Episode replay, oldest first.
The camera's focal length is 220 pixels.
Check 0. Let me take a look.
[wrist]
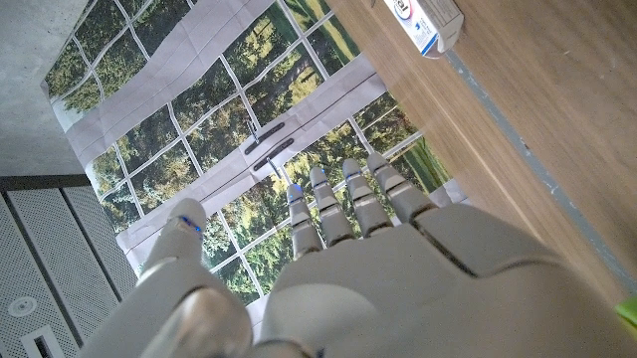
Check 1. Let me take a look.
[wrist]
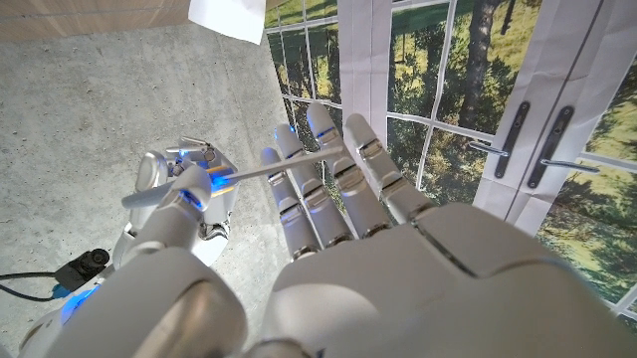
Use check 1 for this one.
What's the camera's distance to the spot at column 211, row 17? 0.241 m
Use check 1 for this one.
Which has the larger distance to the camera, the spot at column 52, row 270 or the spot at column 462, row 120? The spot at column 52, row 270
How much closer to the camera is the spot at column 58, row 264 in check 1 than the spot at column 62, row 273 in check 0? 0.401 m
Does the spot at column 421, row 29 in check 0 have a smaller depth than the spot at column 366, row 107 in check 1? Yes
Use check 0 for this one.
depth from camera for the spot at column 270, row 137 0.544 m
